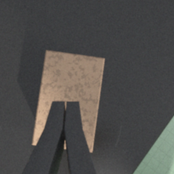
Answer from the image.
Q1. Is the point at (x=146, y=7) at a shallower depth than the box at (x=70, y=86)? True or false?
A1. false

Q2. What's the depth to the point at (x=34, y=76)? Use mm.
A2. Somewhere near 222 mm.

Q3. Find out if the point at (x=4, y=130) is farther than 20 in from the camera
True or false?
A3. false

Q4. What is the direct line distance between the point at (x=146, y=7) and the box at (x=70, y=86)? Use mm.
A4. My estimate is 105 mm.

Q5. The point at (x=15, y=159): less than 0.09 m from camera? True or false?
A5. false

